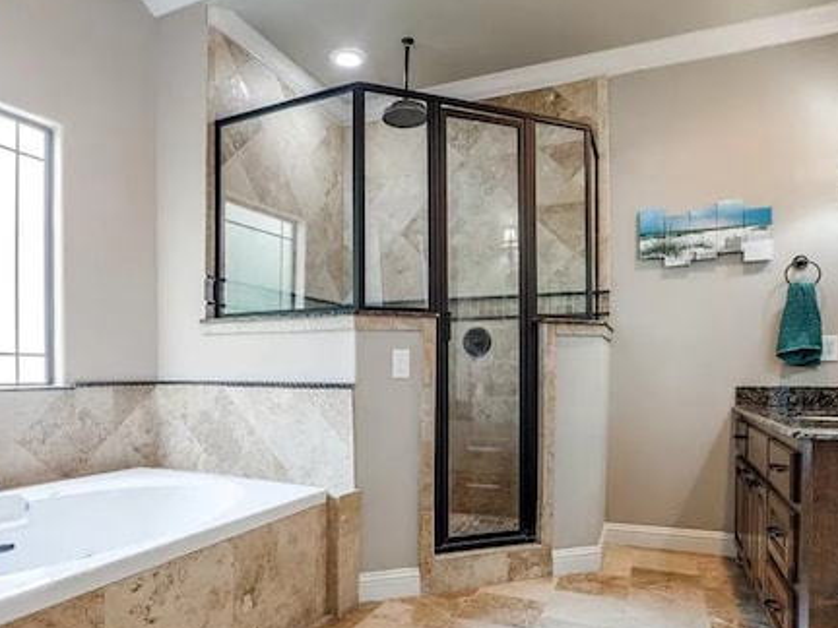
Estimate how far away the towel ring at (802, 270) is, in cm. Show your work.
Edge pixels: (783, 272), (821, 272)
Actual size: about 18.8 cm
Apparent size = 821 - 783 = 38 px
Focal length: about 600 px
Depth = focal length * actual size / apparent size = 600 * 18.8 / 38 = 296.8 cm
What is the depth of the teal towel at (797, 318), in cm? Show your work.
Edge pixels: (800, 280), (800, 366)
Actual size: about 41.0 cm
Apparent size = 366 - 280 = 86 px
Depth = focal length * actual size / apparent size = 600 * 41.0 / 86 = 286.0 cm
